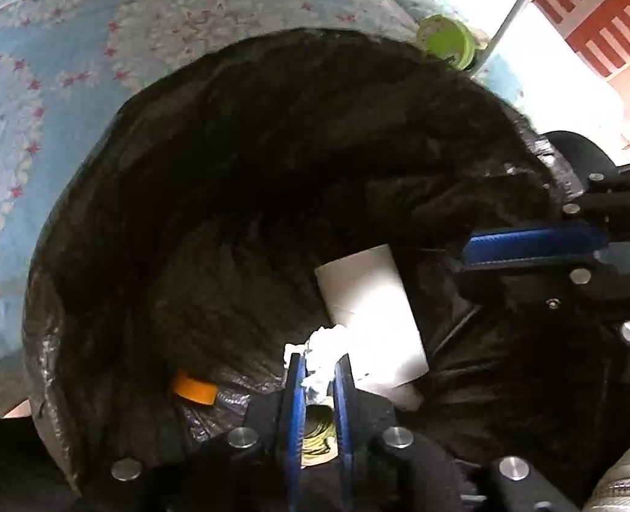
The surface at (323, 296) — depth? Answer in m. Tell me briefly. From the viewpoint of this photo, the surface at (323, 296) is 0.260 metres away.
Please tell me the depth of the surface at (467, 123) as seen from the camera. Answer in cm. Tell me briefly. The surface at (467, 123) has a depth from the camera of 16.1 centimetres.
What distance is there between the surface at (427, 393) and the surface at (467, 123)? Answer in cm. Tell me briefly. The 3D distance between the surface at (427, 393) and the surface at (467, 123) comes to 17.9 centimetres.
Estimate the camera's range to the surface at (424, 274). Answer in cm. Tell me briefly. The depth of the surface at (424, 274) is 25.4 centimetres.
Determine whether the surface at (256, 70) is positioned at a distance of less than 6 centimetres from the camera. No
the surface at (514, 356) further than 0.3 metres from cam No
